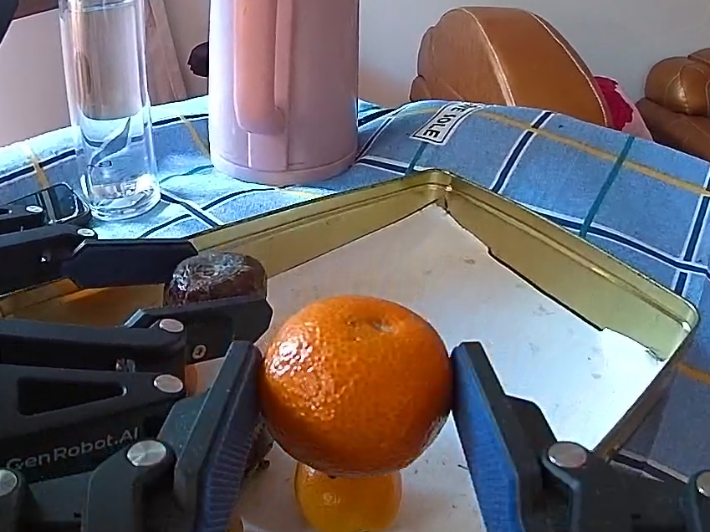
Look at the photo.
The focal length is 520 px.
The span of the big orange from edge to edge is 4 cm.
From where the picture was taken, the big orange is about 10 cm away.
